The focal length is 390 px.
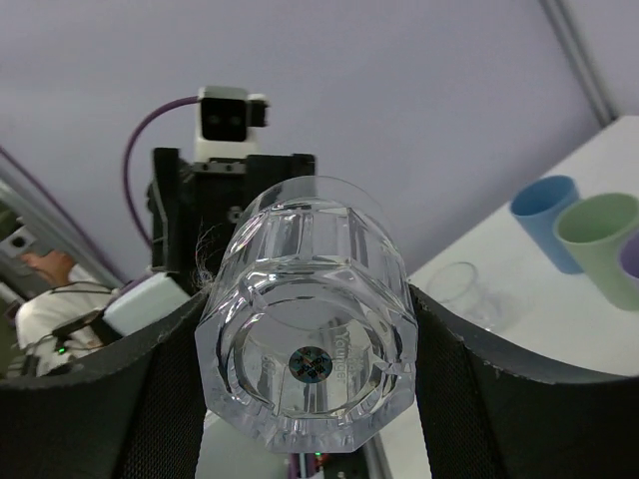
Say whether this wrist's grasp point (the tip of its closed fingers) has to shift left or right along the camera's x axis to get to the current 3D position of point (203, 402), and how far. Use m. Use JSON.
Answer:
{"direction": "left", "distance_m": 0.033}

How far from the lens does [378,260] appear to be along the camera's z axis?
5.00 inches

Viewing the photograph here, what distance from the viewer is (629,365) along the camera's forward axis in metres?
0.423

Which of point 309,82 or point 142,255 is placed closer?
point 309,82

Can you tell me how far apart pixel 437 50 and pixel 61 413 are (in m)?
0.831

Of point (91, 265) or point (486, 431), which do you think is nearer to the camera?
point (486, 431)

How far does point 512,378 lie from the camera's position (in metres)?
0.066

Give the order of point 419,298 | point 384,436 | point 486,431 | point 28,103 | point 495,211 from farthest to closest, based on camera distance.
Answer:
1. point 495,211
2. point 28,103
3. point 384,436
4. point 419,298
5. point 486,431

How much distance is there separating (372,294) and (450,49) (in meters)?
0.777

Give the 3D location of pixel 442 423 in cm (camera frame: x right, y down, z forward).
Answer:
(3.4, 5.0, 10.5)

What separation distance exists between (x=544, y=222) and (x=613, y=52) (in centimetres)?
43.5

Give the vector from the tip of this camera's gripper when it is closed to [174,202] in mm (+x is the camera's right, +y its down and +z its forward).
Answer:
(-104, -49, 138)

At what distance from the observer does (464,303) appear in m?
0.664

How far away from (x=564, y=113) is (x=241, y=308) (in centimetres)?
92.4

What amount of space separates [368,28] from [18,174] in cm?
71.3

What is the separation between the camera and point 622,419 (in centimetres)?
4.7

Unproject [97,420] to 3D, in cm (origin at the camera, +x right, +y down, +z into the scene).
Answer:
(-3.7, 3.0, 6.5)

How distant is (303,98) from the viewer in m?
0.746

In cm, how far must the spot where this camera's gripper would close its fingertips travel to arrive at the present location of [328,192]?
4.1

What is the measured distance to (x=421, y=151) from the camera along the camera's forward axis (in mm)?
805

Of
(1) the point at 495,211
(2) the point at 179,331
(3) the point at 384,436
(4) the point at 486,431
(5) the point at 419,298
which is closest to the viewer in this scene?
(4) the point at 486,431

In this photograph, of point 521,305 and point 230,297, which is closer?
point 230,297

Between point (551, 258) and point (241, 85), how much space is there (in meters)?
0.603

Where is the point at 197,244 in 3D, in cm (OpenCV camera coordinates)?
(-9.7, 0.4, 31.3)

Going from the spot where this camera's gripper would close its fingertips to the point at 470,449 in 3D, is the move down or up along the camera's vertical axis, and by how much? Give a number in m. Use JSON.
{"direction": "down", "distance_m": 0.025}

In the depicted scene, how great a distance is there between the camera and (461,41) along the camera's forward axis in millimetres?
739

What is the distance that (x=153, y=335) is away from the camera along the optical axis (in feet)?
0.320
